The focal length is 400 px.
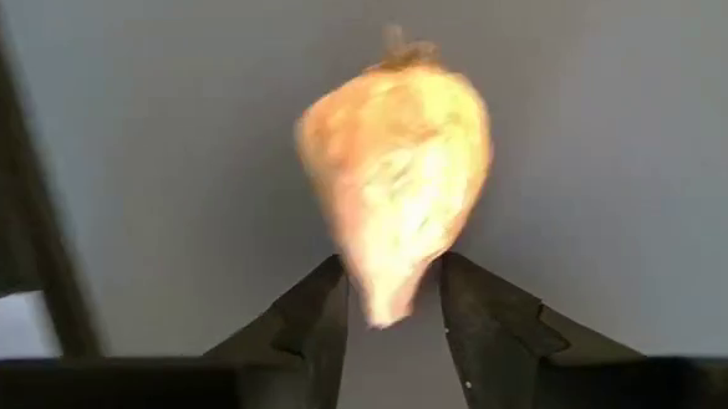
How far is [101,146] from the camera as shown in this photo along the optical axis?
0.131m

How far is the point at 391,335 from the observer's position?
0.122 metres

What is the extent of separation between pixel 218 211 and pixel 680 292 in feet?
0.426

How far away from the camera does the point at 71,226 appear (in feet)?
0.462

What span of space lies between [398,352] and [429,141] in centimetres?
7.2

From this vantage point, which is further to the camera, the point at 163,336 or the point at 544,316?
the point at 163,336

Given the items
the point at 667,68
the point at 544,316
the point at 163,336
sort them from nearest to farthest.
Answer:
1. the point at 544,316
2. the point at 667,68
3. the point at 163,336

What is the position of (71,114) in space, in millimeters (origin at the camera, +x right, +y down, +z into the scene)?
(-96, -29, 131)

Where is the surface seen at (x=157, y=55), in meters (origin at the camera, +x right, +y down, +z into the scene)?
(-0.062, -0.045, 0.120)

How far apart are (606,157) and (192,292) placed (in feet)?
0.426

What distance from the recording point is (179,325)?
0.457 feet

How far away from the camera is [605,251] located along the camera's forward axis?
104mm

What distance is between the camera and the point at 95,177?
134mm

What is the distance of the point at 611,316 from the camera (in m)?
0.107

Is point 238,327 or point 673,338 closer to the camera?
point 673,338

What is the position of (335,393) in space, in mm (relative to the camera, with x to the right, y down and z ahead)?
(-6, 37, 79)

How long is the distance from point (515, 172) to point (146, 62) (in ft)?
0.367

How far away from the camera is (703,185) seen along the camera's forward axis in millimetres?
96

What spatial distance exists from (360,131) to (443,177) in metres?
0.019

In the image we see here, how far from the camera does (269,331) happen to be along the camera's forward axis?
0.205ft

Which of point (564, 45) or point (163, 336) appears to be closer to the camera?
point (564, 45)

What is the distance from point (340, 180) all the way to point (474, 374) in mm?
54

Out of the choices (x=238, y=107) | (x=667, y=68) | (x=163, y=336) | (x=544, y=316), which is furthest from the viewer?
(x=163, y=336)
